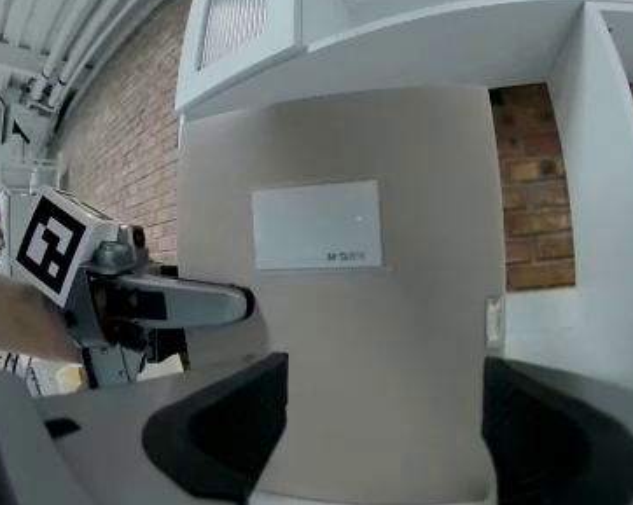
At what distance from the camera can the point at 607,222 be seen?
0.727ft

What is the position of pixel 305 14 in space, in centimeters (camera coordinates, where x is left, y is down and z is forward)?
(3.8, -37.6, 33.5)

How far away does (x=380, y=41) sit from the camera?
0.981ft

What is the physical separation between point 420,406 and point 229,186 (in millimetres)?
201

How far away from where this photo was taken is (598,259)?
255mm

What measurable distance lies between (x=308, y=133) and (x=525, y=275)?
1.790ft

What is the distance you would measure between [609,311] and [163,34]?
6.466 feet

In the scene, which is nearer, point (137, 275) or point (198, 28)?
point (137, 275)

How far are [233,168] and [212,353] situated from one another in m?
0.139

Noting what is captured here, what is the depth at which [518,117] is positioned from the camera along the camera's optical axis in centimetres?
41.8

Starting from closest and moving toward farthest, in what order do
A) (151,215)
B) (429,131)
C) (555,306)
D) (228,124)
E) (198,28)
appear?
(429,131), (228,124), (555,306), (198,28), (151,215)

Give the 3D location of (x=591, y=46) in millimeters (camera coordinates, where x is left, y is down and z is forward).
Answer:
(-334, -265, 158)

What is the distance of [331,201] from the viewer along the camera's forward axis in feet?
0.544

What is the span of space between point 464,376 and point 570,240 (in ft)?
1.679

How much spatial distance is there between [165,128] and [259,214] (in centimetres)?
118.4

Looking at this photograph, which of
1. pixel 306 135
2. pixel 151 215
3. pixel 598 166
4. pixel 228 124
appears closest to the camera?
pixel 306 135

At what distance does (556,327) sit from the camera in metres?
0.362

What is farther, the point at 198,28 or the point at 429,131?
the point at 198,28

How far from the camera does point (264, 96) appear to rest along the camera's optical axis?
45.5cm

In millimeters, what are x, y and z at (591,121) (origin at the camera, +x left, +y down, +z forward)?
(-373, -182, 213)

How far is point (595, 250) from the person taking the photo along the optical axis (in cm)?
26.4

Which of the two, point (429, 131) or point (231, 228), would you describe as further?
point (231, 228)

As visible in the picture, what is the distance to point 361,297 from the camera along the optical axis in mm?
164
